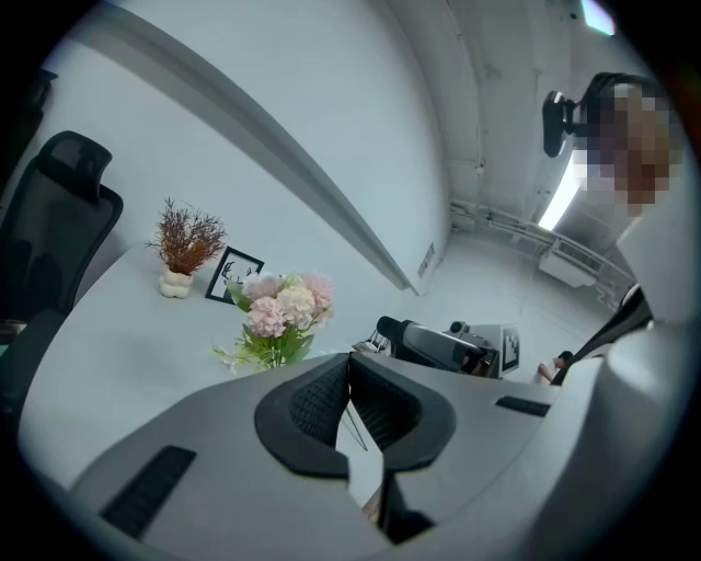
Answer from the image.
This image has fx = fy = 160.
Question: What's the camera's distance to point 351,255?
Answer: Its depth is about 142.0 cm.

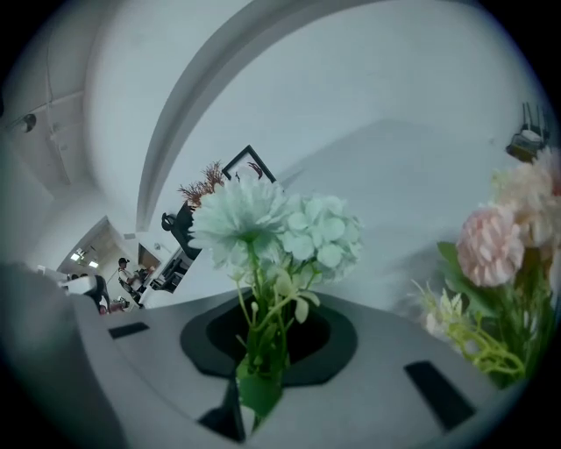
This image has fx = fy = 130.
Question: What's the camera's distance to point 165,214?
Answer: Its depth is about 118.4 cm.

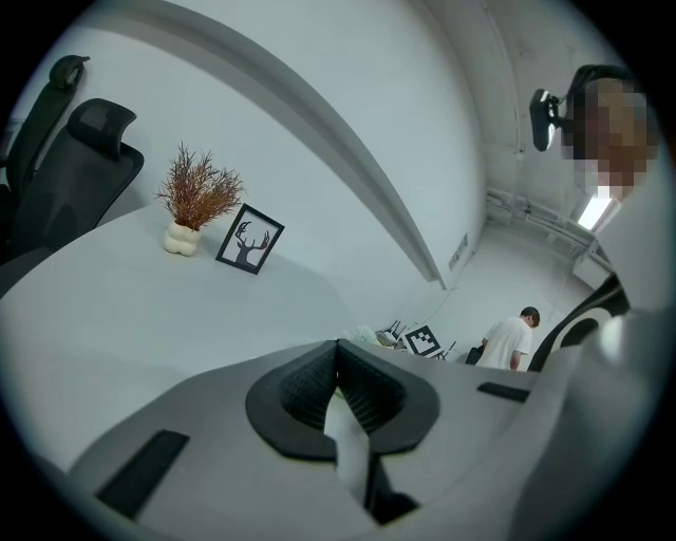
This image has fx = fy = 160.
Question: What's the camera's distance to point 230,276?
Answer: Its depth is about 42.3 cm.

